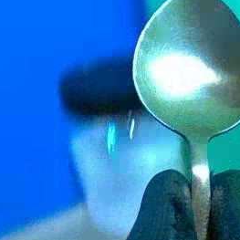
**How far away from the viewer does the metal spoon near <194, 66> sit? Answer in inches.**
4.8

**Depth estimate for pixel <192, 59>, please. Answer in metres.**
0.124

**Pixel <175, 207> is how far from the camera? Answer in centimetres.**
7.2

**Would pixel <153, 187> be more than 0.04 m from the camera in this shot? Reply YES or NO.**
YES

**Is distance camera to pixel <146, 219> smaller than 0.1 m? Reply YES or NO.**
YES

